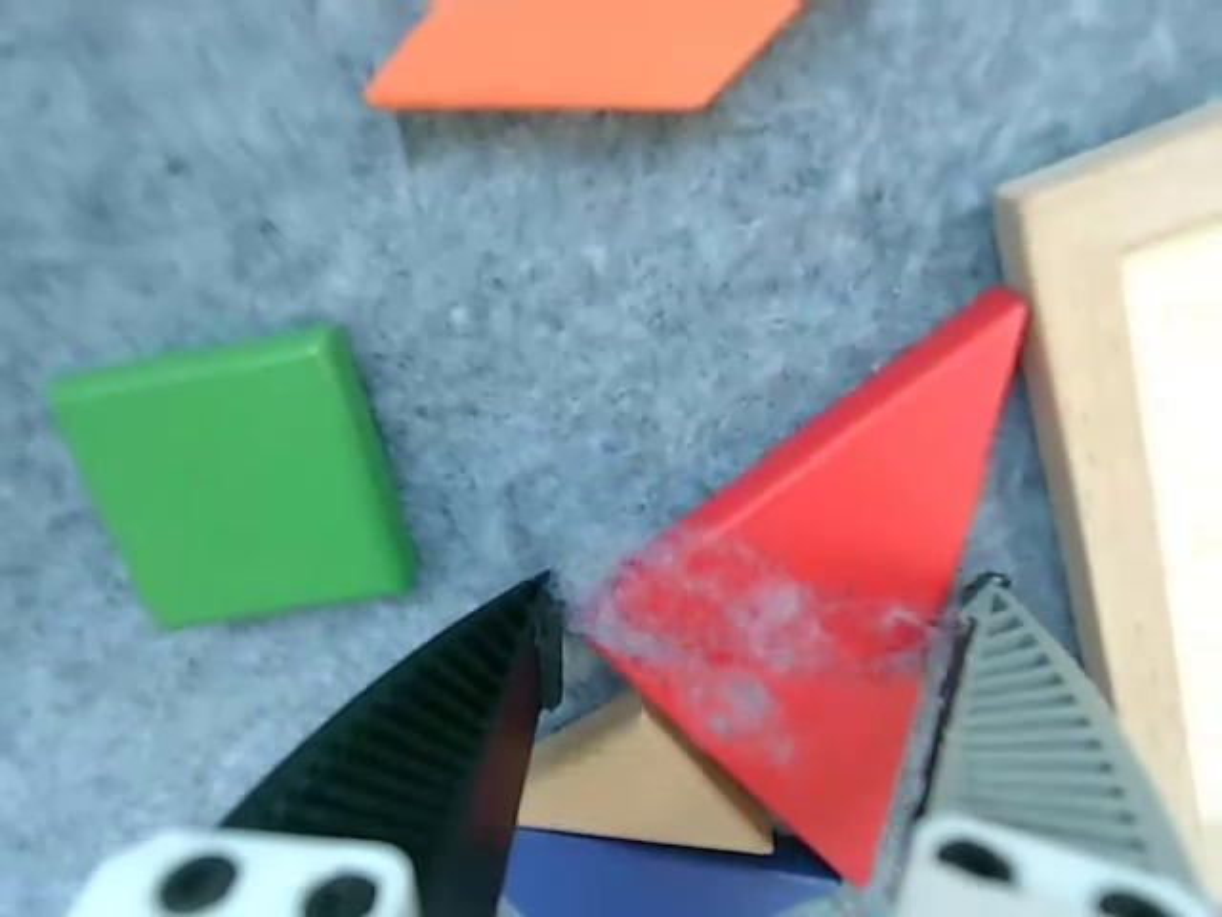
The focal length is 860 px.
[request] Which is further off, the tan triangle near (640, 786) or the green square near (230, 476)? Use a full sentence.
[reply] Of the tan triangle near (640, 786) and the green square near (230, 476), the one with the larger depth is the tan triangle.
